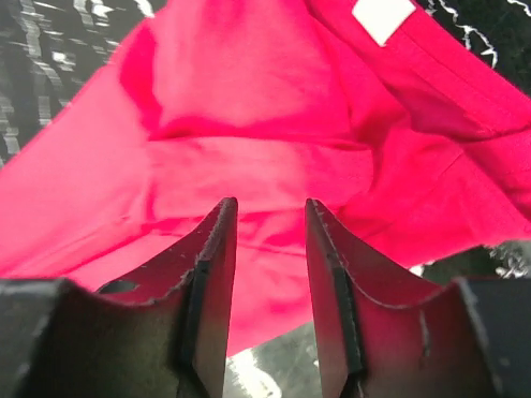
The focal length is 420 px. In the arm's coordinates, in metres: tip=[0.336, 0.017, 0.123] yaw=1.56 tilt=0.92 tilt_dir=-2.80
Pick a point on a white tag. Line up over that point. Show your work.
White tag: pixel (381, 10)
Spot straight below the gripper: (334, 187)
Offset right in the picture ≈ 0.023 m
Offset up in the picture ≈ 0.092 m
Picture right, in the arm's axes = (cos(yaw), sin(yaw)) = (cos(1.56), sin(1.56)) = (0.011, 1.000)
Picture up, in the arm's axes = (-sin(yaw), cos(yaw)) = (-1.000, 0.011)
Move = offset right * picture right + offset up * picture up = 0.023 * (0.011, 1.000) + 0.092 * (-1.000, 0.011) = (-0.092, 0.024) m
New position = tip + move = (0.336, 0.017) + (-0.092, 0.024) = (0.244, 0.041) m
Length of the move = sqrt((-0.092)^2 + 0.024^2) = 0.095 m
Lined up before moving (within 0.02 m)? 0.095 >= 0.02, so no
